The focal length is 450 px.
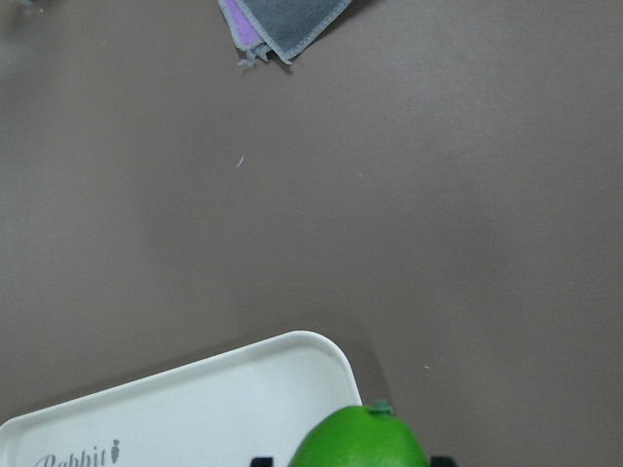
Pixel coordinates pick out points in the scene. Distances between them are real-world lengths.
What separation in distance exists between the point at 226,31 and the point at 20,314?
0.29 metres

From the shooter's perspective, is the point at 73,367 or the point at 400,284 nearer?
the point at 400,284

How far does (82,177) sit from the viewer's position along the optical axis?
0.39 meters

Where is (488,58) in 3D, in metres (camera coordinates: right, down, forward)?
(0.119, -0.118, 0.305)

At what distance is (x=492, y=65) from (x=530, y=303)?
6.26 inches

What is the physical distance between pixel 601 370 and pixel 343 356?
0.15 metres

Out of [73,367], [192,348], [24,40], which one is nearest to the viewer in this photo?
[192,348]

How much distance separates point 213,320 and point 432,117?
0.702 ft

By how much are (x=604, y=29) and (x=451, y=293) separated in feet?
0.64

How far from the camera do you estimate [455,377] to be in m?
0.28

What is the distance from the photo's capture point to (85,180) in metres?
0.38

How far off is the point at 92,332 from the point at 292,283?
172 millimetres

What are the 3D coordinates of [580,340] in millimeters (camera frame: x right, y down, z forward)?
(159, 64, 267)

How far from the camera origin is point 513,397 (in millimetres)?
272

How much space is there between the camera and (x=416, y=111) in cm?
31.4

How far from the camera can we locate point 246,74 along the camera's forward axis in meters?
0.35

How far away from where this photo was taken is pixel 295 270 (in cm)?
32.2

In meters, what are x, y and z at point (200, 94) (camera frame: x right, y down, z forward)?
(-0.091, -0.111, 0.364)

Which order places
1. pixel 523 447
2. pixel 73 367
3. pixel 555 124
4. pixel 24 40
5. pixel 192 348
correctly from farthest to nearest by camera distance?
pixel 24 40, pixel 73 367, pixel 192 348, pixel 555 124, pixel 523 447

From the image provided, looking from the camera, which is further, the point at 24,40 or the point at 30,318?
the point at 24,40

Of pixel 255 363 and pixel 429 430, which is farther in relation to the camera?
pixel 255 363

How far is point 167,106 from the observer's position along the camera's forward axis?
1.219 feet

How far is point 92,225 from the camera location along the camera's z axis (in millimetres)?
376
